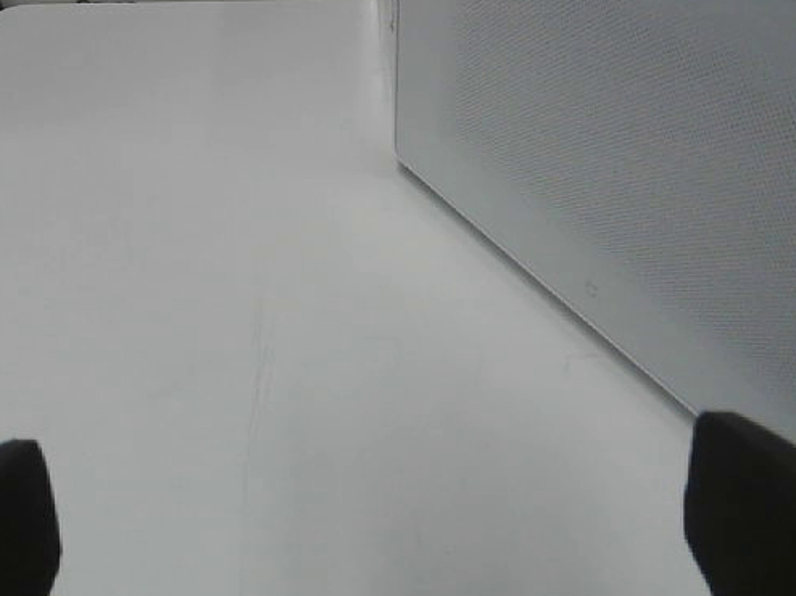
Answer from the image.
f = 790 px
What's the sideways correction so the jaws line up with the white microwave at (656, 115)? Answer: Right 12.0 cm.
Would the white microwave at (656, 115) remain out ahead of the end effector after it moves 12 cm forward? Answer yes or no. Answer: Yes.
